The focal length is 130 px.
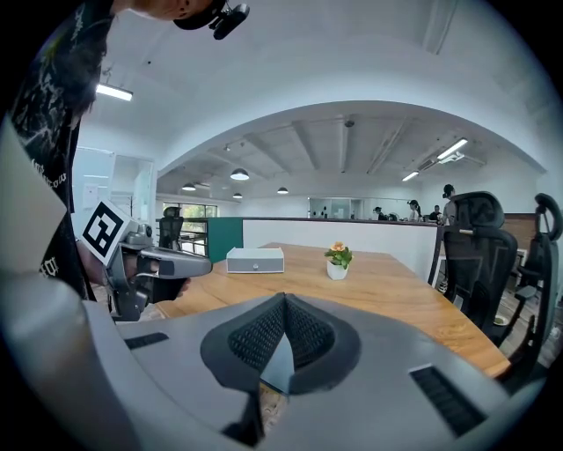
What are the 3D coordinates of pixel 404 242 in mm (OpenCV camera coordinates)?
(953, 117, 838)

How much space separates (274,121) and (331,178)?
4691 mm

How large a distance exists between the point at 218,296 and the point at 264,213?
19.463ft

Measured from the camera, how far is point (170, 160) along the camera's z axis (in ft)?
7.281

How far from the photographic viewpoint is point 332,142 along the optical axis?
148.98 inches

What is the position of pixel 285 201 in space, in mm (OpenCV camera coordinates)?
(73, -1204, 5929)

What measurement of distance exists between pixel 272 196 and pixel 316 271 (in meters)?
5.734

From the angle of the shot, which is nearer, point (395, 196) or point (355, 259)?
point (355, 259)

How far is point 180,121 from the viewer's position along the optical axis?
2029mm

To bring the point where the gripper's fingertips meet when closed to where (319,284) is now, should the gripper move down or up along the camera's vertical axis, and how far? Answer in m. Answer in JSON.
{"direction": "down", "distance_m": 0.162}

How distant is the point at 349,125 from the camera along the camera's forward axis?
2.184 m

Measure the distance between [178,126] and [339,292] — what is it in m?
3.953

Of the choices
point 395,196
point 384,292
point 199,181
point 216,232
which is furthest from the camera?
point 199,181

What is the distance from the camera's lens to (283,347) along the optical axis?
0.637ft

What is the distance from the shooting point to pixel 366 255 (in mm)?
841

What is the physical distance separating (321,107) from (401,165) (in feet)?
17.682

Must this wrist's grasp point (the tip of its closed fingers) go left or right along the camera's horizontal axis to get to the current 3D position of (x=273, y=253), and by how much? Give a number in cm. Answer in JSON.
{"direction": "left", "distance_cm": 4.3}

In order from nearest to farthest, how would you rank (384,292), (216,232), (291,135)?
(384,292), (216,232), (291,135)

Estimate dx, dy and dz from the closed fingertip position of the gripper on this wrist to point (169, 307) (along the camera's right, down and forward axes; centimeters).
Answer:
(-31.1, 16.9, 16.1)

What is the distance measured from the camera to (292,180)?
5971 millimetres

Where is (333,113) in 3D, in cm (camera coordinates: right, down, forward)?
(56.5, -129.8, 117.6)

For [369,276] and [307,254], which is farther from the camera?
[307,254]

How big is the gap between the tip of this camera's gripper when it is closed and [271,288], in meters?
0.374

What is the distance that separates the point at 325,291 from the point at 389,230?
84.9cm

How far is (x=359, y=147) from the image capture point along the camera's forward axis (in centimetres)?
379.9

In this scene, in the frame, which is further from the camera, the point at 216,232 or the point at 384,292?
the point at 216,232

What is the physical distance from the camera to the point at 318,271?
0.598 metres
